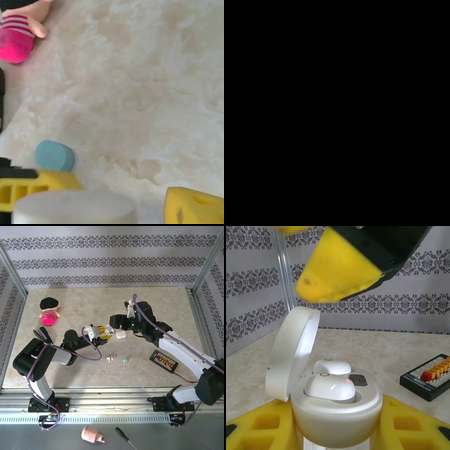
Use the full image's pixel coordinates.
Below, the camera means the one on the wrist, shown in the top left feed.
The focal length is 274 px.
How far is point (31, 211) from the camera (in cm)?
12.0
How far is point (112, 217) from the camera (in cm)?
10.8
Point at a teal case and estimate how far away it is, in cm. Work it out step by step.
Position in the image: (54, 155)
Edge pixels: (34, 152), (75, 160)
Size in pixels = sqrt((75 - 34)^2 + (160 - 152)^2) = 42 px
True size ≈ 6.2 cm
Distance = focal length * true size / size in pixels = 274 * 6.2 / 42 = 40.4 cm
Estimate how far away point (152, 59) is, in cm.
37.7
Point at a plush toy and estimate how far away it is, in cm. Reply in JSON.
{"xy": [20, 15], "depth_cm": 50.8}
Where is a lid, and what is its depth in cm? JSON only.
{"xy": [76, 213], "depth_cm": 11.4}
